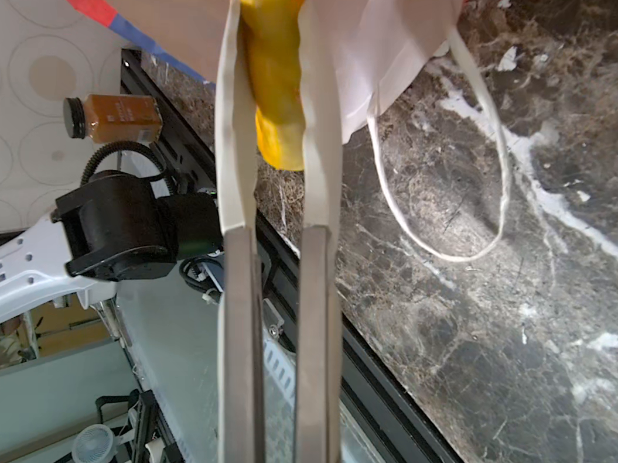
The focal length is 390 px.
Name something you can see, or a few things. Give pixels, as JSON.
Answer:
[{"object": "twisted stick", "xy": [277, 47]}]

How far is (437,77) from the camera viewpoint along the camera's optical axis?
0.777 feet

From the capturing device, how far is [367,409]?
0.306m

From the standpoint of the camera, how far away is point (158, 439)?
0.732 metres

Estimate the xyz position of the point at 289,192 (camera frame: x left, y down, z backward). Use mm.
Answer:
(19, -30, -346)

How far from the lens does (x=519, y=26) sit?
20.5 centimetres

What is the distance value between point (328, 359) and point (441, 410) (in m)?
0.215

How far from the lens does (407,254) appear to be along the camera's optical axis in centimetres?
26.5

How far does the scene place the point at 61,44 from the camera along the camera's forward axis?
0.516m

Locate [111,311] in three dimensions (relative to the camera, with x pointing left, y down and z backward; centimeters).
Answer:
(43.4, 16.5, -82.0)

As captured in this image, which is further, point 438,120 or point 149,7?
point 438,120

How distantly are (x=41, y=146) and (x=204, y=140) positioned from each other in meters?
0.305

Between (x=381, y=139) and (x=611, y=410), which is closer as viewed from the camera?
(x=611, y=410)

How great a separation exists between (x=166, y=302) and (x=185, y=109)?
10.88 inches

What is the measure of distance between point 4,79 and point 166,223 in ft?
1.095

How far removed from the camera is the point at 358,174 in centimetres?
28.8

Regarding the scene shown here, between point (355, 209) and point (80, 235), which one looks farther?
point (80, 235)

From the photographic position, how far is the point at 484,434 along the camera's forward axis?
0.241 m
